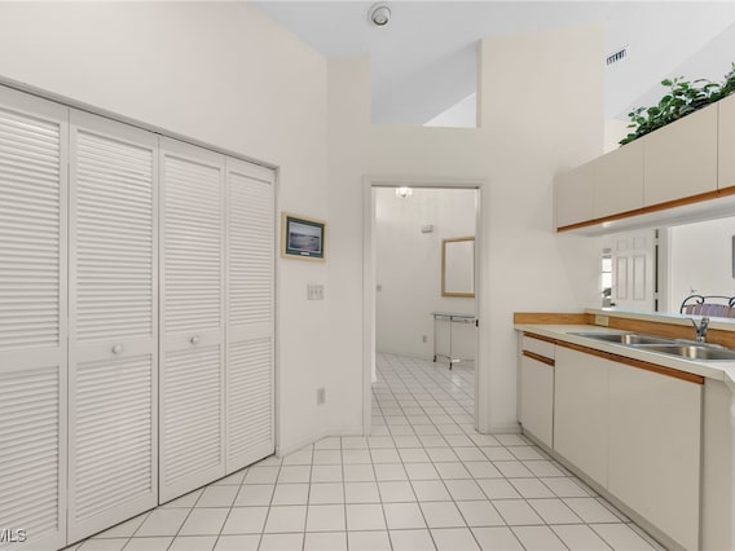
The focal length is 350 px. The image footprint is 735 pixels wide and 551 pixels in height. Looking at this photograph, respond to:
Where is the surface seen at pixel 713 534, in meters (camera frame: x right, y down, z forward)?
(1.38, 1.04, 1.48)

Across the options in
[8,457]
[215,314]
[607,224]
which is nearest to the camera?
[8,457]

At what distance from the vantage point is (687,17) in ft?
9.66

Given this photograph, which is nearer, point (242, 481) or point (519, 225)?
point (242, 481)

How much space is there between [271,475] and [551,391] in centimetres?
197

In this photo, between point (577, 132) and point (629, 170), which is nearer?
point (629, 170)

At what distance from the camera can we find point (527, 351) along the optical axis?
9.34ft

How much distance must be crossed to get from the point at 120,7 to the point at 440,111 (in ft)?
11.2

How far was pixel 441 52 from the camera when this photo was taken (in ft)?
9.90

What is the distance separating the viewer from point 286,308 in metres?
2.53

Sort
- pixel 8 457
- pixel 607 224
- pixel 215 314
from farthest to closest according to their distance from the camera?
pixel 607 224, pixel 215 314, pixel 8 457

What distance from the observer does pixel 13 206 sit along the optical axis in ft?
4.50

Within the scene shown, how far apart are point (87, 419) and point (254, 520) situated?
0.95 meters

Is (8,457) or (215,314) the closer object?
(8,457)

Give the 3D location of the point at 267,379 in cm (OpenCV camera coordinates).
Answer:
(-70, 73, 243)

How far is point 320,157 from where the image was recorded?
280cm

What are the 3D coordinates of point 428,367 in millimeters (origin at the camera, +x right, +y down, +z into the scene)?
(895, 1364, 5261)

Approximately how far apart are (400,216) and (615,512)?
4.96m

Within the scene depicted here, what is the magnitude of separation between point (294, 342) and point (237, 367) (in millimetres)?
474

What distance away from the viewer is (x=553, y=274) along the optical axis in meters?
3.03

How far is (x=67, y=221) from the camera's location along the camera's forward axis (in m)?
1.52

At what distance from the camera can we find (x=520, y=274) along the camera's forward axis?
3013 millimetres

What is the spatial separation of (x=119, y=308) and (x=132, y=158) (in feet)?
2.50
